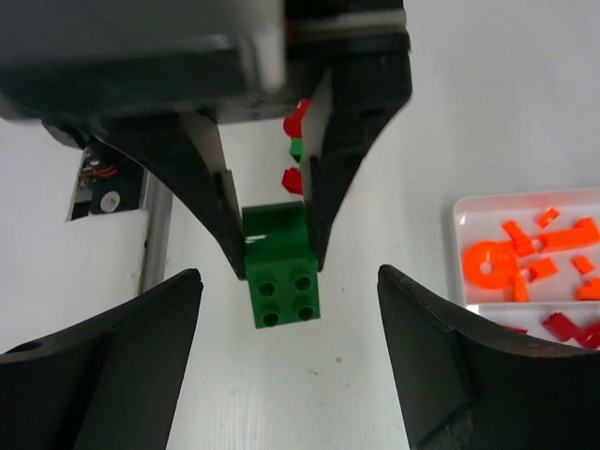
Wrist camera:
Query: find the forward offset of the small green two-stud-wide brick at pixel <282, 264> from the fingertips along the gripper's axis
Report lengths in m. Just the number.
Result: 0.012
